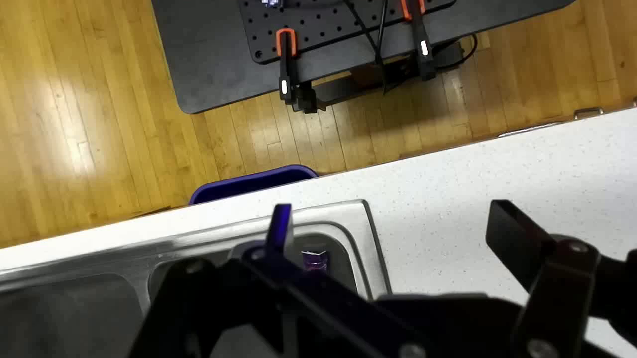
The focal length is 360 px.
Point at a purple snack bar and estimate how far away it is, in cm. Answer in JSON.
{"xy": [315, 259], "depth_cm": 66.5}
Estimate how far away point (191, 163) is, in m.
1.533
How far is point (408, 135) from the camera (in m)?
1.344
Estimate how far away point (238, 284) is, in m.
0.108
